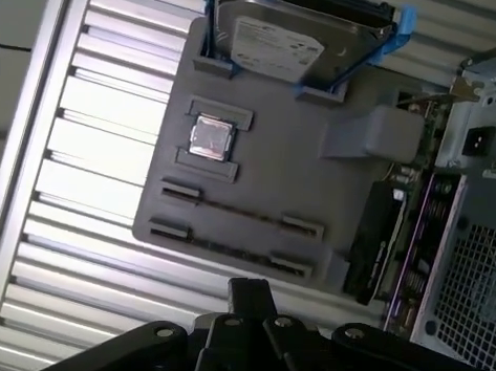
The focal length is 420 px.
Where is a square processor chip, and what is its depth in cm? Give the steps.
Location: (211, 138)
Opposite edges: (191, 132), (231, 143)
Apparent span = sqrt((231 - 191)**2 + (143 - 132)**2) = 41 px
Real span ~ 3.6 cm
Depth = focal length * real span / apparent span = 420 * 3.6 / 41 = 36.9 cm
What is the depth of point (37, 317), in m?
0.375
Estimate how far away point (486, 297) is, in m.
0.262
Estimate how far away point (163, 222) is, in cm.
35.4
